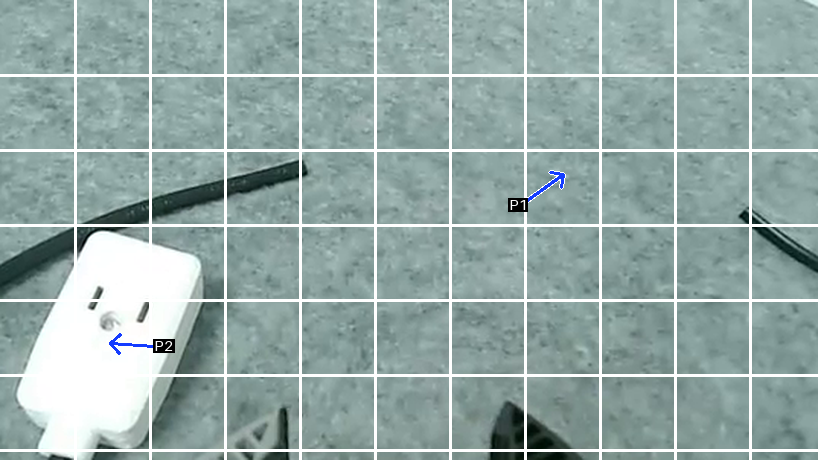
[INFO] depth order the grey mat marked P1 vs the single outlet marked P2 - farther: the grey mat
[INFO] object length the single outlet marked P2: 1.9 inches
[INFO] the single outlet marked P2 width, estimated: 1.2 inches
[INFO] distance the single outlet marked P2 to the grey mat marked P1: 6.4 inches
